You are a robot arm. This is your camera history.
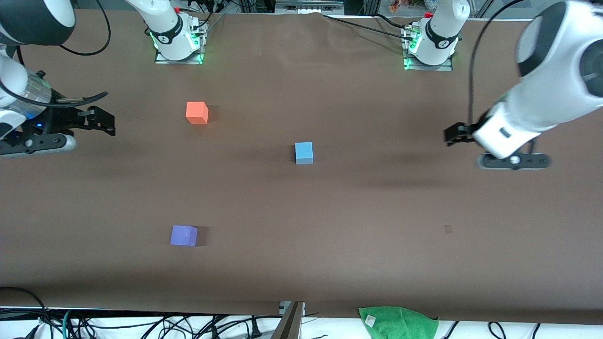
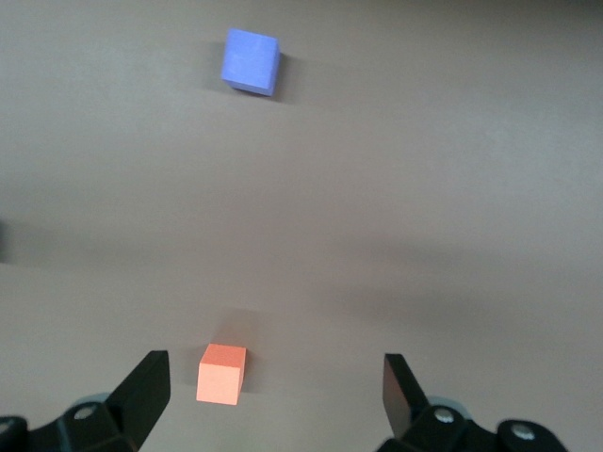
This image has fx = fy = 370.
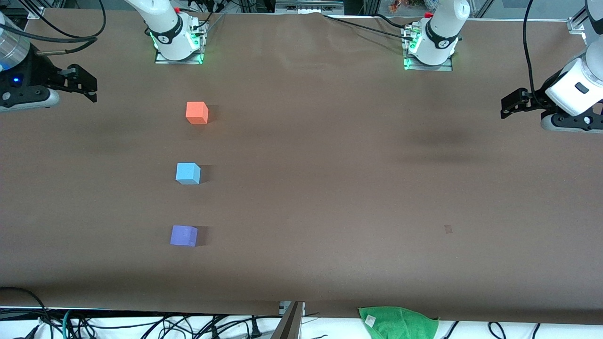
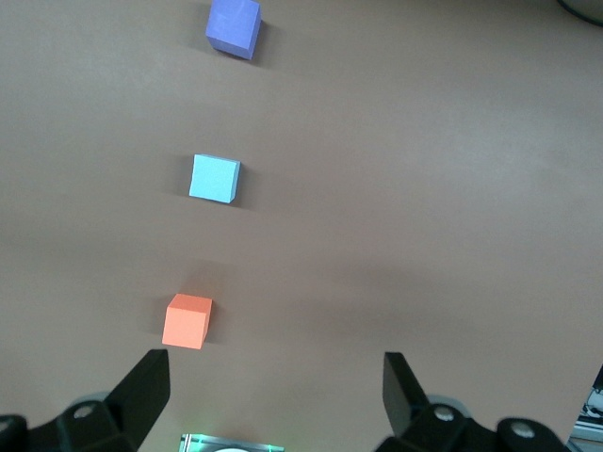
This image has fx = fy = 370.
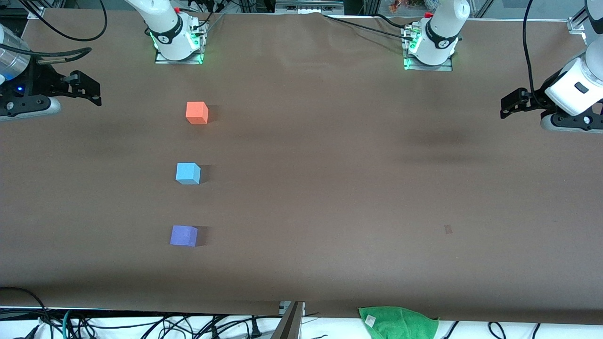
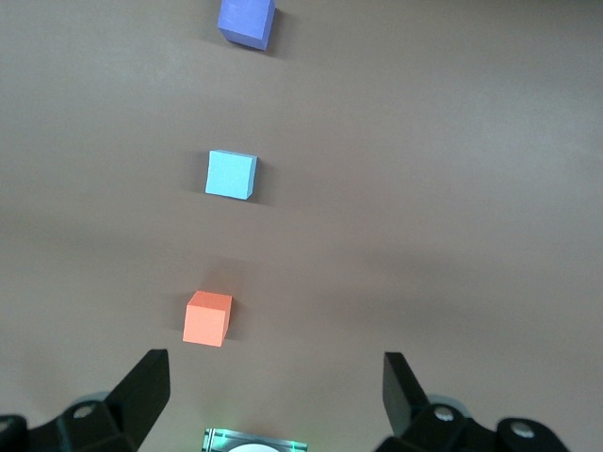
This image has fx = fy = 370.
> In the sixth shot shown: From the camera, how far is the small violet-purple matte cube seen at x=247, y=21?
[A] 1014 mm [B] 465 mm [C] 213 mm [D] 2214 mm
[B]
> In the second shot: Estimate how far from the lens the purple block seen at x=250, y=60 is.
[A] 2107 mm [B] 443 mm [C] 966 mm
[B]
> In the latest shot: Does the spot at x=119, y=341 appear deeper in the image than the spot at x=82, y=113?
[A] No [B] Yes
[B]
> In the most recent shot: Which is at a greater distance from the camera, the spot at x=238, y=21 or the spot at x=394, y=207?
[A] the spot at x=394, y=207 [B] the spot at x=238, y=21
[A]
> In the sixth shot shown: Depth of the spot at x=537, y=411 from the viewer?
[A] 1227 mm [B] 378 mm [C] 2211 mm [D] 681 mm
[D]
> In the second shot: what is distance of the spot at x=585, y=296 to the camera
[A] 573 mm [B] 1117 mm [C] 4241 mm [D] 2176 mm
[A]
